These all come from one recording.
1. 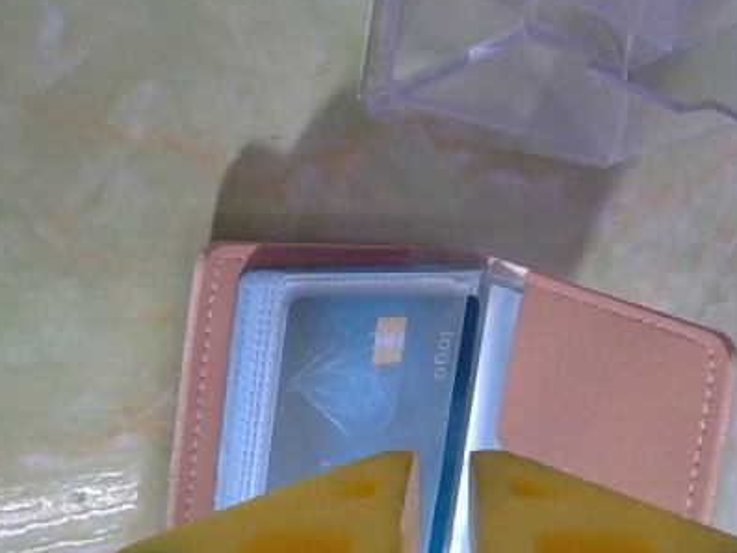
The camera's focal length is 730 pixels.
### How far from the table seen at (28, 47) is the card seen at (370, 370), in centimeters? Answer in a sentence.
The card seen at (370, 370) and the table seen at (28, 47) are 9.2 cm apart.

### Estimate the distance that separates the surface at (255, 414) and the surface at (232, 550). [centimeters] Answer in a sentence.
Going straight from the surface at (255, 414) to the surface at (232, 550) covers 8.1 cm.

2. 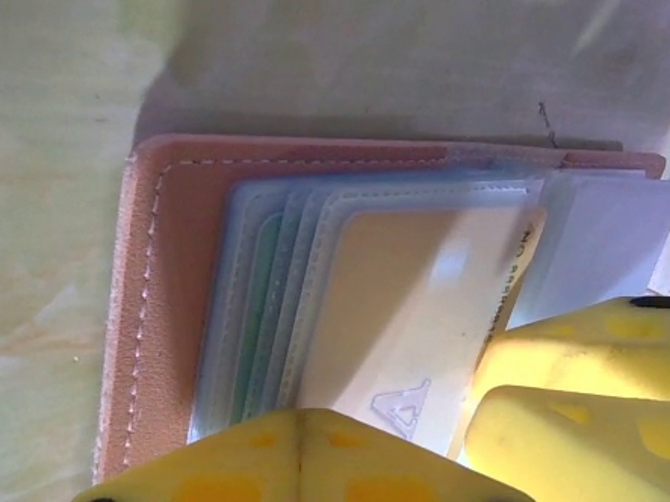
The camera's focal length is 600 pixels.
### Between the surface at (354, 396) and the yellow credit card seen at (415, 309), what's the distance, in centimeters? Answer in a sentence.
The vector from the surface at (354, 396) to the yellow credit card seen at (415, 309) has a length of 1.8 cm.

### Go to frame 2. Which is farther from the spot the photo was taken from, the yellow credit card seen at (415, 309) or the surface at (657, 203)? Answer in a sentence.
Looking at the yellow credit card seen at (415, 309) and the surface at (657, 203), the one further back is the surface at (657, 203).

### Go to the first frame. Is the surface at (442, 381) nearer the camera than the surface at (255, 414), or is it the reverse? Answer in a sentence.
Comparing how far the surface at (442, 381) and the surface at (255, 414) are from the camera, the nearer is the surface at (255, 414).

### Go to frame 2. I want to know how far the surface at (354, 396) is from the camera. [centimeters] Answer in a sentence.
The camera sees the surface at (354, 396) at a depth of 10.3 cm.

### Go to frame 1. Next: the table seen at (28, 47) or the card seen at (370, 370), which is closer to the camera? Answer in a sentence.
Of the table seen at (28, 47) and the card seen at (370, 370), the shallower in depth is the table.

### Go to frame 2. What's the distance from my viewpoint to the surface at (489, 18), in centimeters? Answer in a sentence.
Along the camera's viewing axis, the surface at (489, 18) is 10.4 cm out.

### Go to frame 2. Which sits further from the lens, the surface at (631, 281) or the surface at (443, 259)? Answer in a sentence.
Between the surface at (443, 259) and the surface at (631, 281), the object deeper in the scene is the surface at (631, 281).

